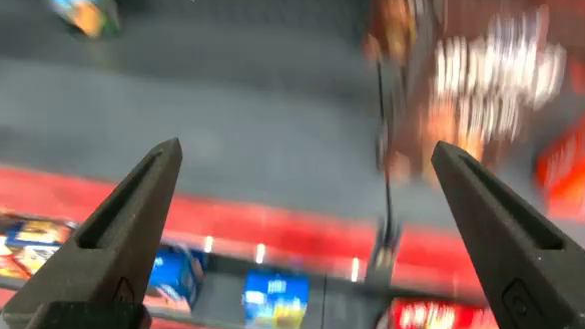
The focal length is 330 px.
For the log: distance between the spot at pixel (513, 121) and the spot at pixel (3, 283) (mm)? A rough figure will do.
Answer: I'd say 788mm.
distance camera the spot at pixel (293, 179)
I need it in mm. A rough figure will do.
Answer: The depth is 275mm.
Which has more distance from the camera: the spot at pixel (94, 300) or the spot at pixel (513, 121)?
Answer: The spot at pixel (513, 121) is more distant.
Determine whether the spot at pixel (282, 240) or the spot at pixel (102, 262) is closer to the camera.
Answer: That would be the spot at pixel (102, 262).
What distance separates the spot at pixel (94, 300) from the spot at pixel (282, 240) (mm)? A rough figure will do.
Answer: My estimate is 206mm.
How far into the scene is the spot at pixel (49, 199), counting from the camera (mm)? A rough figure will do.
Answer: Maybe 272mm.
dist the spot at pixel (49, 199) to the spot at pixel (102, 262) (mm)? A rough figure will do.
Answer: It comes to 260mm.
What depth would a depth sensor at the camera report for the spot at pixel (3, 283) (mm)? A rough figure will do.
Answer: The spot at pixel (3, 283) sits about 572mm away.
